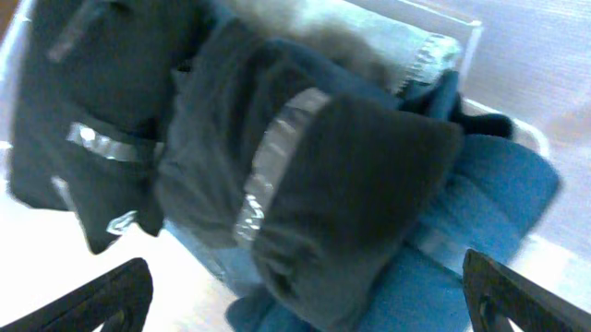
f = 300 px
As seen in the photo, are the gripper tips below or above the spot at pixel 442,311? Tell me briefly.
The gripper tips appear above the spot at pixel 442,311 in the photo.
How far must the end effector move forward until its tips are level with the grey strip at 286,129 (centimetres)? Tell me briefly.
Around 6.7 cm to go.
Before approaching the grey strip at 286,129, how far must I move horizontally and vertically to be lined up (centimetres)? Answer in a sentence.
The offset is 0.3 cm to the left and 2.6 cm up.
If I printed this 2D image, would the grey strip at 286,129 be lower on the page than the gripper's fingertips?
No.
